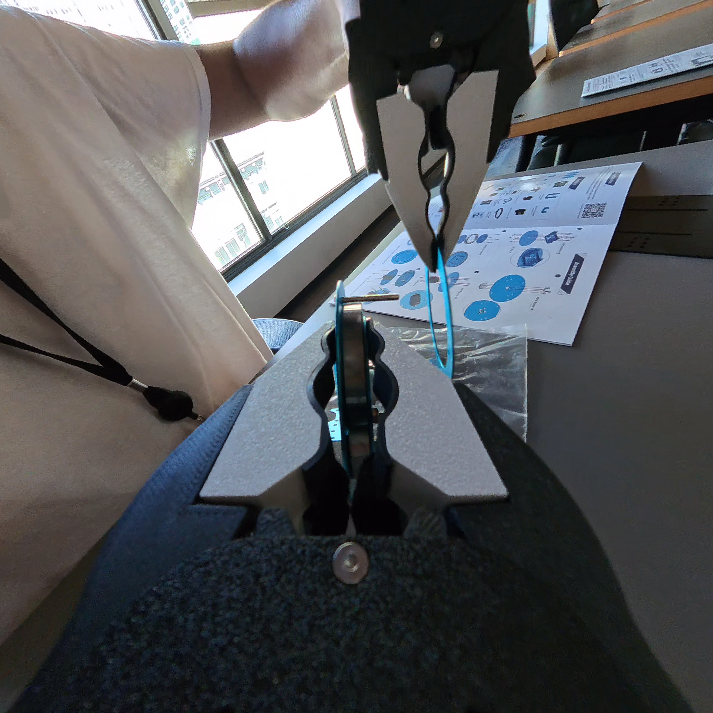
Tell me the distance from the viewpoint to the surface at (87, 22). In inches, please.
50.2 inches.
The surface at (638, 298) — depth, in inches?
10.3 inches.
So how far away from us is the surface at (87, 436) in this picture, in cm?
25.3 centimetres.
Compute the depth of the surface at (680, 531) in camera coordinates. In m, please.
0.149 metres.
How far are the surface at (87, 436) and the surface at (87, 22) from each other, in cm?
203.0 centimetres.
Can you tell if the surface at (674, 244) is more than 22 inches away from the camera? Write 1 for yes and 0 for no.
0
